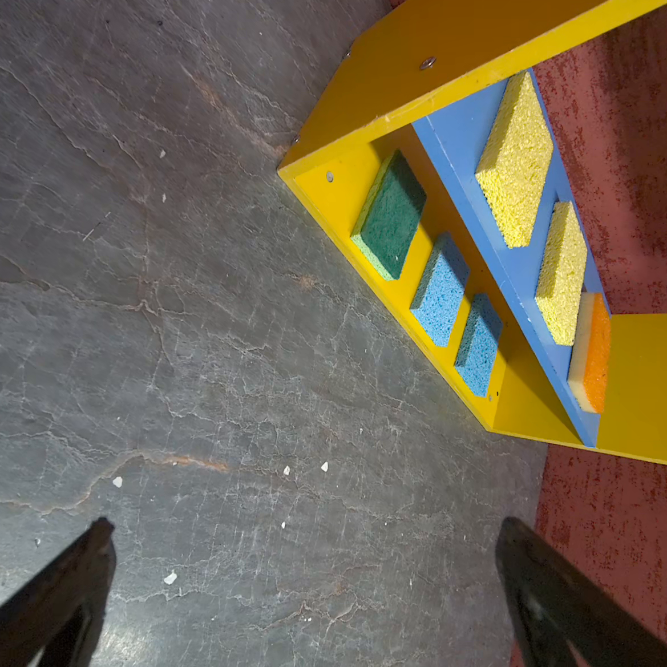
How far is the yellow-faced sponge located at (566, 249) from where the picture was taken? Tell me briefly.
That's 38.4 cm.
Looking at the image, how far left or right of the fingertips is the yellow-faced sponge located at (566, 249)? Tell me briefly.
Close to 26.5 cm to the right.
